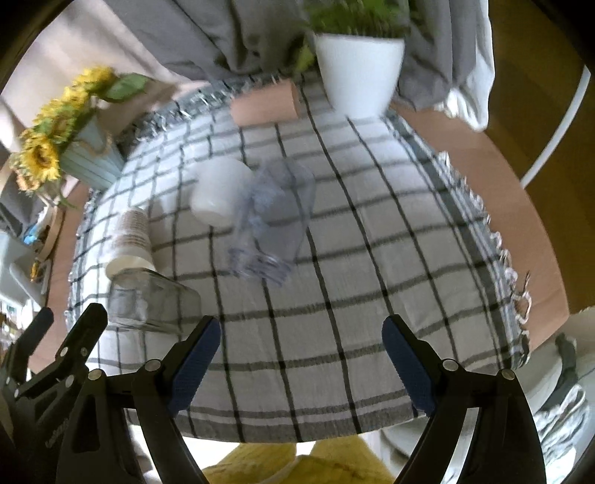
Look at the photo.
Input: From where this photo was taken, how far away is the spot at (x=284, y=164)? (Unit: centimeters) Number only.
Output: 21.4
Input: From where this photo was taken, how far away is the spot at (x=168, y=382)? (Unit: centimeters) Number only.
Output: 6.1
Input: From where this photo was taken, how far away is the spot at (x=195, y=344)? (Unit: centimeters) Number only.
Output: 8.2
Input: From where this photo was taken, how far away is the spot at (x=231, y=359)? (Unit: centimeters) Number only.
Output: 21.4
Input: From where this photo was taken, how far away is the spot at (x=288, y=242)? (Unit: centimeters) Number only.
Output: 20.3
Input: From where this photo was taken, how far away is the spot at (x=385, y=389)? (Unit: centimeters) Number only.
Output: 18.4
